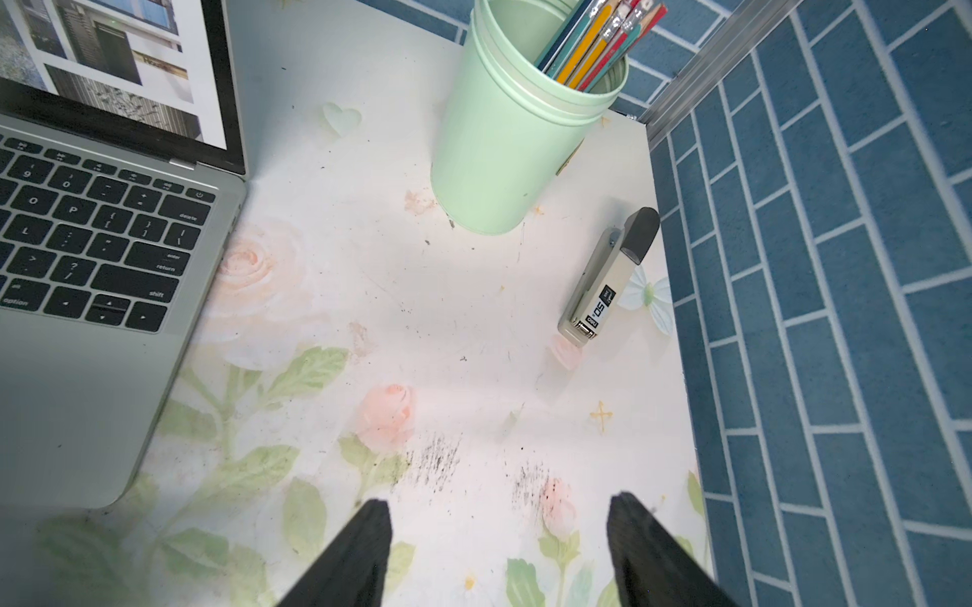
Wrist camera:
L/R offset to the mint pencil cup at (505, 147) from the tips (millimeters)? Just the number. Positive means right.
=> 8
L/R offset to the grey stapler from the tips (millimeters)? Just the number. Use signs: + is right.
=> 108
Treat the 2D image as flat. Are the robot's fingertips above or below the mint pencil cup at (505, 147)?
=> below
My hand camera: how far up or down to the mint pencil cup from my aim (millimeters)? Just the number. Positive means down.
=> -78
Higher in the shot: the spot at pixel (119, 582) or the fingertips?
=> the fingertips
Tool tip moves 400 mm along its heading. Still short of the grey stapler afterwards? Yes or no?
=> no
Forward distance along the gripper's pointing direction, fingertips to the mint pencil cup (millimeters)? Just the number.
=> 212
